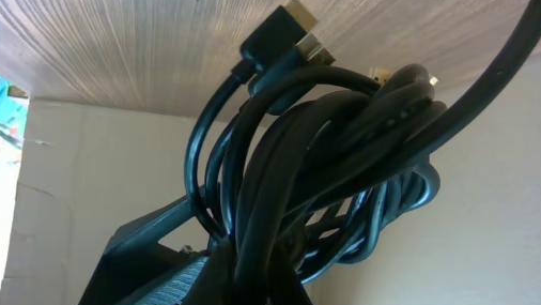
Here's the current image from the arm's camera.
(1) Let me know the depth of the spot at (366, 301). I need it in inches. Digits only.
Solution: 29.1
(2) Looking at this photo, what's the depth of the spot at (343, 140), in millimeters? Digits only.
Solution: 99
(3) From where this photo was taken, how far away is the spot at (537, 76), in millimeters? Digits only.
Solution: 430
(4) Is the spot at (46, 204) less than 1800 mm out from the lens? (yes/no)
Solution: Yes
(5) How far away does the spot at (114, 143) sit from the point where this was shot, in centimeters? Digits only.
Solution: 85.7
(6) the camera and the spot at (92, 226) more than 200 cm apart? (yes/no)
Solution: No
